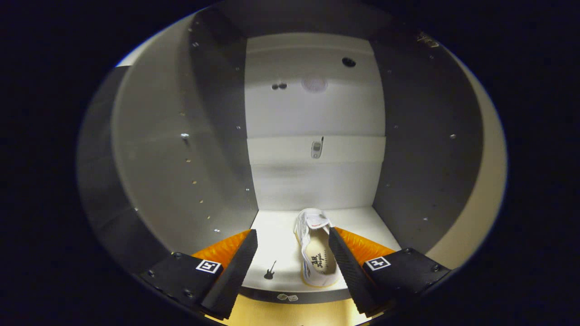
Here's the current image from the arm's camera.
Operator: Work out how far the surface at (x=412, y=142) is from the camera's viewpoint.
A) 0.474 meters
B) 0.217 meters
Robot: B) 0.217 meters
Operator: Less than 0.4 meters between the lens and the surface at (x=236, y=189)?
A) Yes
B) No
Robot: A) Yes
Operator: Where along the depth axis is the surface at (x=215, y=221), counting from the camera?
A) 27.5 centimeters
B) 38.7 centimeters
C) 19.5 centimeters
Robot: C) 19.5 centimeters
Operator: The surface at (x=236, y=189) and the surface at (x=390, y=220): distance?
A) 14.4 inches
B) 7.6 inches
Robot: A) 14.4 inches
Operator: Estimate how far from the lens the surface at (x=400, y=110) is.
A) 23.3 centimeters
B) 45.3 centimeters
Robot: A) 23.3 centimeters
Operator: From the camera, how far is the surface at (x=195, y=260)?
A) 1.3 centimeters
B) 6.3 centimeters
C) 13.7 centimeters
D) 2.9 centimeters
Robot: B) 6.3 centimeters
